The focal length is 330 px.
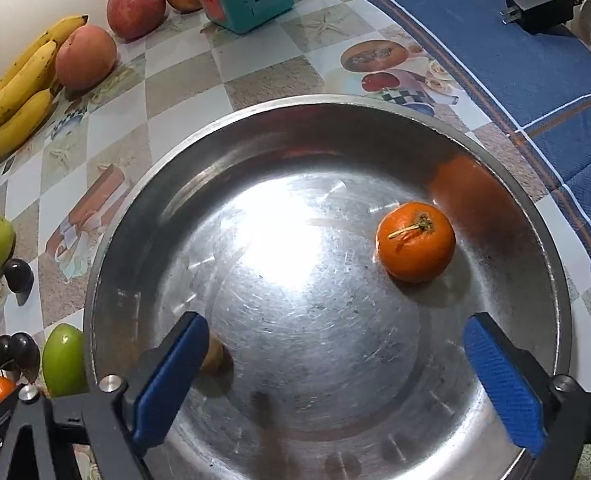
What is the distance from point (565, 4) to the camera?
0.16 metres

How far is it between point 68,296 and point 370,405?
0.21m

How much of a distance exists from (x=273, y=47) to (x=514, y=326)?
26.2cm

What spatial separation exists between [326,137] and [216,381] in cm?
14.4

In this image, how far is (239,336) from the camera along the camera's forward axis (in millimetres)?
162

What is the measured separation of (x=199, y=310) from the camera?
17.0cm

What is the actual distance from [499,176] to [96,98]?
347mm

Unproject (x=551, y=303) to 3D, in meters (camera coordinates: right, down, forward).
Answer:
(0.110, 0.030, 0.108)

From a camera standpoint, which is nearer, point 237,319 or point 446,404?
point 446,404

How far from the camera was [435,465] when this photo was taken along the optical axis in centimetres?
11.7

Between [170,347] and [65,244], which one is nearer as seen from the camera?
[170,347]

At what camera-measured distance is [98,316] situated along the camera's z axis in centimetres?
14.8

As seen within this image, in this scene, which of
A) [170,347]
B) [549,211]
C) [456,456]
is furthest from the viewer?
[549,211]

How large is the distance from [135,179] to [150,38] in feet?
0.67

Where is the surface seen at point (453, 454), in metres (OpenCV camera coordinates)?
(0.070, 0.104, 0.116)

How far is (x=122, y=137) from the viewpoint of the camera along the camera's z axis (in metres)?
0.23

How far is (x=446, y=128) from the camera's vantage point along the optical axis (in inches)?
5.67

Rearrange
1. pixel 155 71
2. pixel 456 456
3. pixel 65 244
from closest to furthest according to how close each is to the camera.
pixel 456 456 < pixel 65 244 < pixel 155 71

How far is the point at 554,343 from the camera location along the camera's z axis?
10.1 centimetres

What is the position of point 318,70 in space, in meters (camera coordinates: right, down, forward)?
(0.014, -0.124, 0.216)

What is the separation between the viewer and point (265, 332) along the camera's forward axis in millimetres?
161

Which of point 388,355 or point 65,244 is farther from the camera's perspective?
point 65,244
